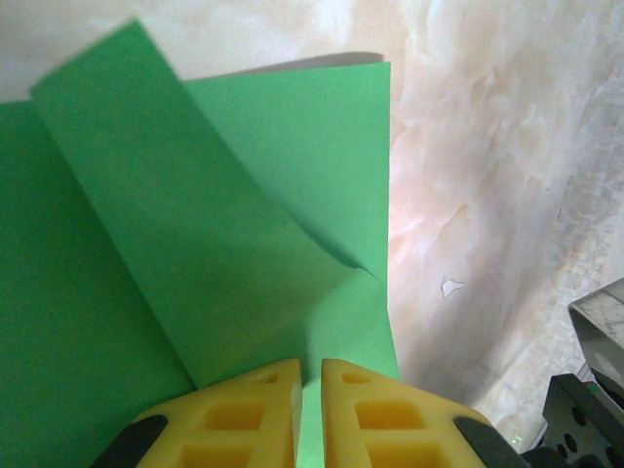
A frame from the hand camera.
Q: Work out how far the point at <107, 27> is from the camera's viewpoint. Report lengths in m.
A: About 0.050 m.
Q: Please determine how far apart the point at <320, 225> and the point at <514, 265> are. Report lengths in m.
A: About 0.128 m.
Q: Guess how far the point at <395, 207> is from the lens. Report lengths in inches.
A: About 4.1 in.
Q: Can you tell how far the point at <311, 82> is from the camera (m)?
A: About 0.074 m.
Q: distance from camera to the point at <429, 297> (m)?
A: About 0.130 m.
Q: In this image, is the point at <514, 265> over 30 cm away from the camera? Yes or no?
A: No.
